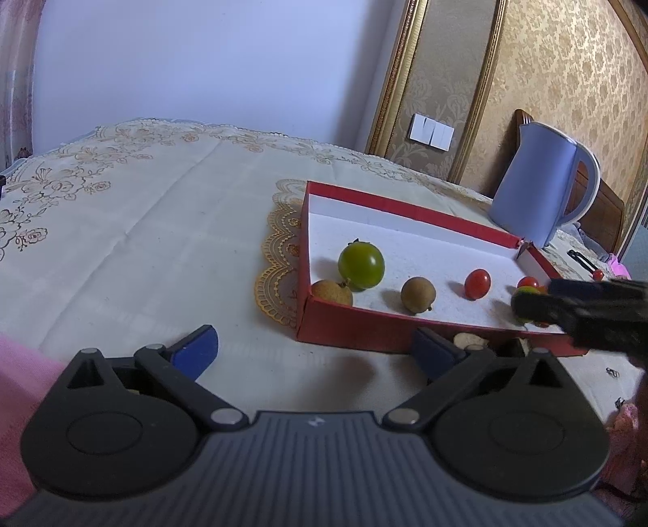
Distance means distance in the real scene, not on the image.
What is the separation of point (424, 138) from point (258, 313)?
3.090 ft

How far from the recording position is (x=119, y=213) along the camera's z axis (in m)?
0.237

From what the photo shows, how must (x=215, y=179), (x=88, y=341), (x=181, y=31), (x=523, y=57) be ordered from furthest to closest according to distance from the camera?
(x=523, y=57)
(x=181, y=31)
(x=215, y=179)
(x=88, y=341)

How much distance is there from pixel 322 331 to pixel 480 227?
0.283m

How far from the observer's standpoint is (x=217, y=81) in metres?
0.779

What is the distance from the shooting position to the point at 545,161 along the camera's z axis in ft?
1.369

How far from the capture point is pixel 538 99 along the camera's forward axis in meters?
0.938

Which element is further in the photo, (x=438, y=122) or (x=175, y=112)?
(x=438, y=122)

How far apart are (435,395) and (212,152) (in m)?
0.462

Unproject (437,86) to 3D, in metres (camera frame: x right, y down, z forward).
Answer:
(0.403, -0.562, 0.826)

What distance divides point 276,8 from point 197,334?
975 mm

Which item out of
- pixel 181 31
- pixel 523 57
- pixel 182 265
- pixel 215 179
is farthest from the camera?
pixel 523 57

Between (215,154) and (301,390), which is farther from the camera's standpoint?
(215,154)

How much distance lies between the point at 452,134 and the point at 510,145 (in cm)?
37.1

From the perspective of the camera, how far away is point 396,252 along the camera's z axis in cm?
29.0

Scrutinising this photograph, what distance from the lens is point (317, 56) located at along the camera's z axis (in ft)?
2.615

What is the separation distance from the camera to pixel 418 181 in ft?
1.982

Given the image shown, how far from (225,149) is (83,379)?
456mm

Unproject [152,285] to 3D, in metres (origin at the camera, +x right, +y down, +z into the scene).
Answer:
(-0.106, 0.019, 0.177)

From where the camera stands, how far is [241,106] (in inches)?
33.01

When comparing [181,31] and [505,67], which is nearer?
[181,31]

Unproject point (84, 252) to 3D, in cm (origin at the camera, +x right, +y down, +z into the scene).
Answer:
(-17.5, -0.3, 18.0)

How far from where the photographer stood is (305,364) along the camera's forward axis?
15.7 cm
